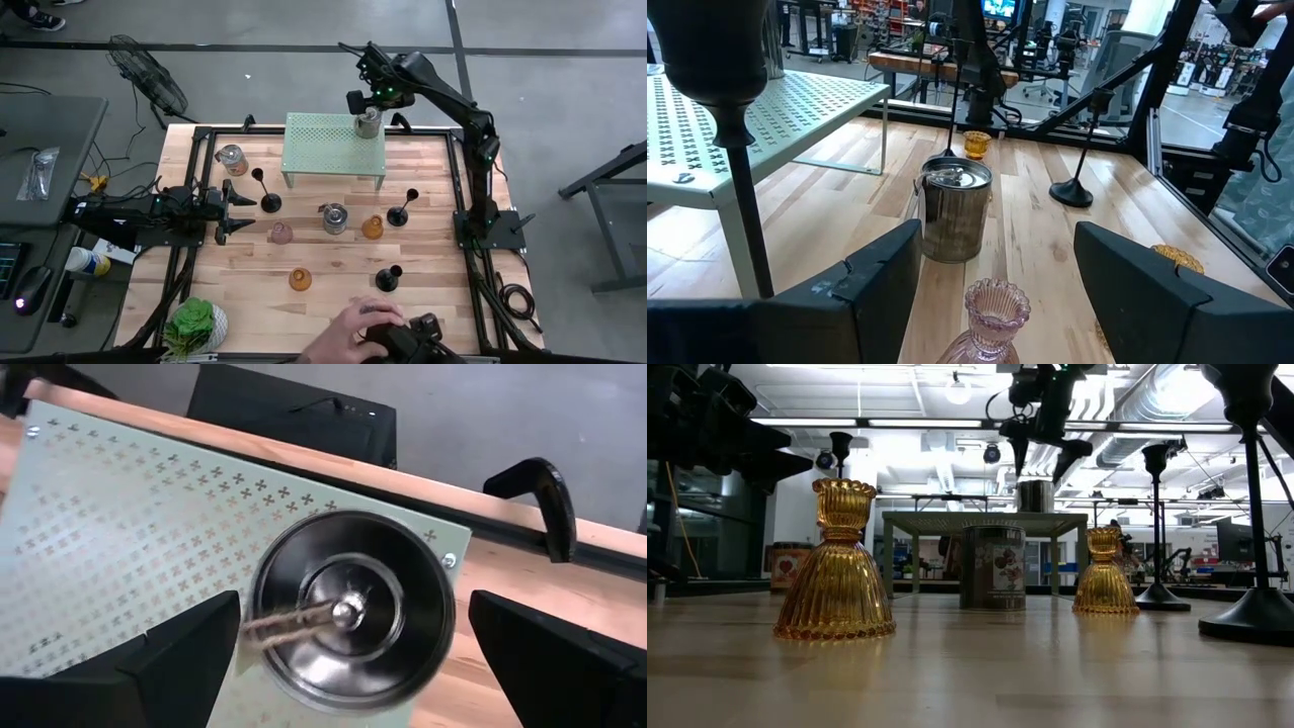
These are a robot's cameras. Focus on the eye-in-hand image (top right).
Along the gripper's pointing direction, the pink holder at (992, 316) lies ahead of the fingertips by 67 mm.
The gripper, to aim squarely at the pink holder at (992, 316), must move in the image down.
